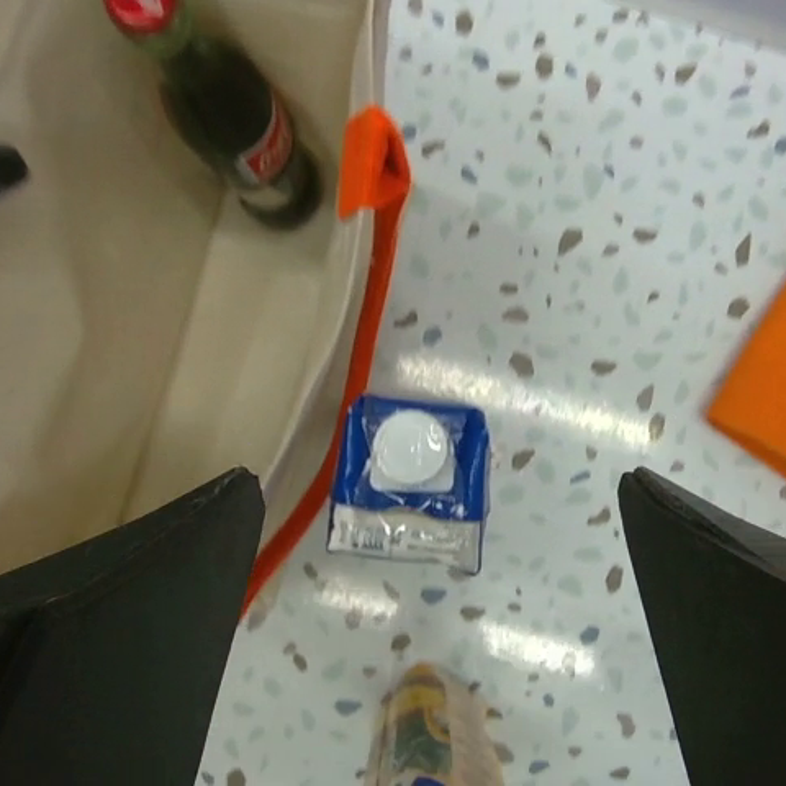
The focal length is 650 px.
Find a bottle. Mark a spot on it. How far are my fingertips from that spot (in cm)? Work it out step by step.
Where the fingertips would meet: at (437, 480), depth ≈ 14.9 cm
Bottle: at (221, 105), depth ≈ 31.2 cm
Ahead = object depth - fingertip depth = 31.2 - 14.9 = 16.3 cm
Right of the fingertips ≈ -10.7 cm
Down from the fingertips ≈ -16.3 cm
Distance = sqrt(ahead^2 + right^2 + down^2) = sqrt(16.3^2 + (-10.7)^2 + (-16.3)^2) = 25.4 cm
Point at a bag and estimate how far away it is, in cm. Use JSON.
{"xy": [120, 343], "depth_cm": 38.5}
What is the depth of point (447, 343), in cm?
48.9
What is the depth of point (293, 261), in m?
0.482
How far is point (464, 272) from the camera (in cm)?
49.1
